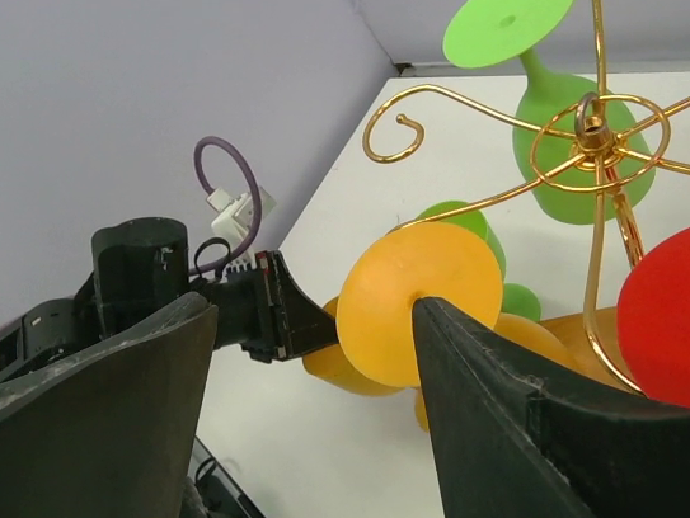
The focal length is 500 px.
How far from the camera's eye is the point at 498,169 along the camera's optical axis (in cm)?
67.9

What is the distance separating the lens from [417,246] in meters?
0.223

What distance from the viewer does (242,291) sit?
16.73 inches

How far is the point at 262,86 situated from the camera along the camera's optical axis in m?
0.793

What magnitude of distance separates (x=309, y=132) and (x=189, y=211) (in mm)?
260

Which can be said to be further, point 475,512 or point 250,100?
point 250,100

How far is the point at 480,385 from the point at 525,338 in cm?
18.6

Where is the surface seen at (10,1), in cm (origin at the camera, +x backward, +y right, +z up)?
(-54.6, -39.0, 30.0)

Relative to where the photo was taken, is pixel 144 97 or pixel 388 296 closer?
pixel 388 296

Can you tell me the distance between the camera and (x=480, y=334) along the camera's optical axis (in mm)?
108

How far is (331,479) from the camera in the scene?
58.4cm

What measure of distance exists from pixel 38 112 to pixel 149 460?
0.648 metres

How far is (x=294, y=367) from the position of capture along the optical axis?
703 millimetres

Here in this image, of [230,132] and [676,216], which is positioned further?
[230,132]

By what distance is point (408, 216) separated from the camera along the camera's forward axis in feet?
2.393

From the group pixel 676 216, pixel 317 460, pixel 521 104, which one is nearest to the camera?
pixel 521 104

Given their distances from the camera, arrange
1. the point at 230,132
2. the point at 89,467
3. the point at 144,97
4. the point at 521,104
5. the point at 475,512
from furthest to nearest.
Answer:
the point at 230,132, the point at 144,97, the point at 521,104, the point at 475,512, the point at 89,467

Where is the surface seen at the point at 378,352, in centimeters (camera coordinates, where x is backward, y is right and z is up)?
(-20.8, 1.3, -3.8)

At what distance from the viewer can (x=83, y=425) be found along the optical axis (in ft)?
0.221

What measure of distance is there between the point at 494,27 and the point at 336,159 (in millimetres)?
670

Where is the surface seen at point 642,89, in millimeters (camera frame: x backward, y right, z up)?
(-614, 363, 208)

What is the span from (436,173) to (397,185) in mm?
66

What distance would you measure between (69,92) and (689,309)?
685mm
